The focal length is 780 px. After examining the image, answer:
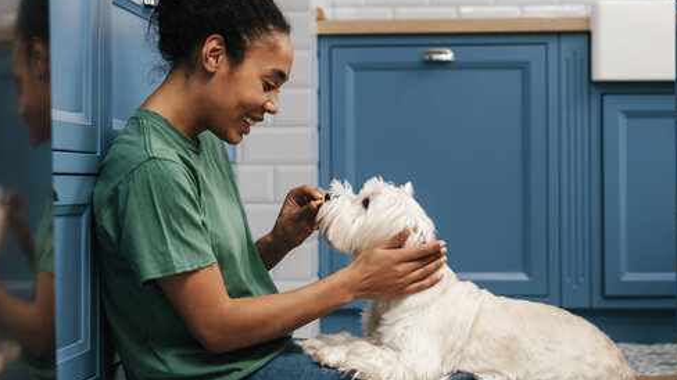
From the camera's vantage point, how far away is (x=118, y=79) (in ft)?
5.20

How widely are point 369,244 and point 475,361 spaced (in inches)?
11.7

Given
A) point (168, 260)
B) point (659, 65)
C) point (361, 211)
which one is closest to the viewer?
point (168, 260)

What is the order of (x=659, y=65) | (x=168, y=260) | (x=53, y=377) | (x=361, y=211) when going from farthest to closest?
(x=659, y=65) > (x=361, y=211) > (x=168, y=260) > (x=53, y=377)

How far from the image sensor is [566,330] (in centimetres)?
151

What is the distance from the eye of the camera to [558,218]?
2688 millimetres

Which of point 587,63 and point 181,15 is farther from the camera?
point 587,63

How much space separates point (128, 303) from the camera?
4.66ft

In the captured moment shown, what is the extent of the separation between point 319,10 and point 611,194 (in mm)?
1198

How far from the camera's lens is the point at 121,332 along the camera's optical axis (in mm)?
1429

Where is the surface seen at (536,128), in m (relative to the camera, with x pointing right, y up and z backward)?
(0.69, 0.21, -2.68)

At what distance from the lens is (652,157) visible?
8.76ft

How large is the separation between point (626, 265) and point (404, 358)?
60.4 inches

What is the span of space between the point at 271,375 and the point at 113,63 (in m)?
0.68

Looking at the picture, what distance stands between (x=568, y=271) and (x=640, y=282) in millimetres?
253

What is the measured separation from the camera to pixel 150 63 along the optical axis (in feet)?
5.88

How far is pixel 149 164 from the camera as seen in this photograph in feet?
4.24

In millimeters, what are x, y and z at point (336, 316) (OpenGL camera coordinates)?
(-6, -443, -2742)

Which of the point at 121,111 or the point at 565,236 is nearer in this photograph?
the point at 121,111

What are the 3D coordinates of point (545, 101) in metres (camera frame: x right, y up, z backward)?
(0.72, 0.31, -2.68)

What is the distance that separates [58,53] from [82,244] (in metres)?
0.33

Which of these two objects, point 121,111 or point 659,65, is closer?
point 121,111

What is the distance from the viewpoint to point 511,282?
2.69m
